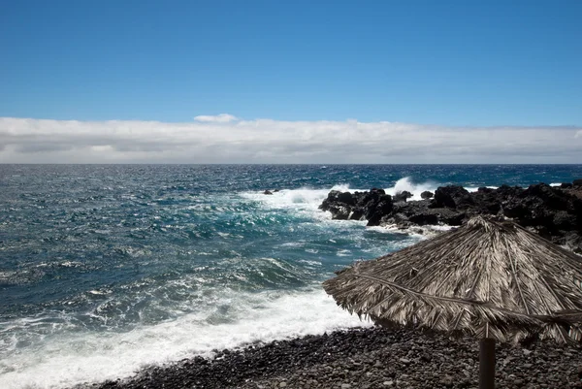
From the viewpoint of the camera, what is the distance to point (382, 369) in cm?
743

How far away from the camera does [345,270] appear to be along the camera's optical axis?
230 inches

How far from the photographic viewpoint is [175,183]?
71375mm

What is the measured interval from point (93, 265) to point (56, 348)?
834 centimetres

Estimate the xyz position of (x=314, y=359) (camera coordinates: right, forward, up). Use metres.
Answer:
(0.49, 8.36, -3.39)

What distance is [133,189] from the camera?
195ft

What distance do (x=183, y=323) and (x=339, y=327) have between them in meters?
3.97

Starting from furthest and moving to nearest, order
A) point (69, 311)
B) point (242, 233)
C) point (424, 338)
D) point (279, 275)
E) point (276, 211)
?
1. point (276, 211)
2. point (242, 233)
3. point (279, 275)
4. point (69, 311)
5. point (424, 338)

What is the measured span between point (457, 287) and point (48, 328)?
1041 cm

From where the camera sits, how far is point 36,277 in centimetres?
1513

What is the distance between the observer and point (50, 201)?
42062 mm

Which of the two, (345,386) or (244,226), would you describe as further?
(244,226)

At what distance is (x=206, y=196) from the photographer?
48188 millimetres

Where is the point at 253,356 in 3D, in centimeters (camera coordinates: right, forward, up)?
(-79, 859, -342)

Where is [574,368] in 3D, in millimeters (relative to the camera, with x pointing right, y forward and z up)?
(4882, 7004, -2988)

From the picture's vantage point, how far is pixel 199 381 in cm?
769

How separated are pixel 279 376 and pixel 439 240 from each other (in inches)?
173

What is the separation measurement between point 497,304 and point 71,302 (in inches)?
490

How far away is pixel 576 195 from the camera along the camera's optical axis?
2705cm

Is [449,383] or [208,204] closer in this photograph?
[449,383]

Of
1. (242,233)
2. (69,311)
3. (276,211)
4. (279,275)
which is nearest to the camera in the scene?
(69,311)

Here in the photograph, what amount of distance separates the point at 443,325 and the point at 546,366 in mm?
4628

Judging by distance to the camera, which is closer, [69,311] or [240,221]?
[69,311]
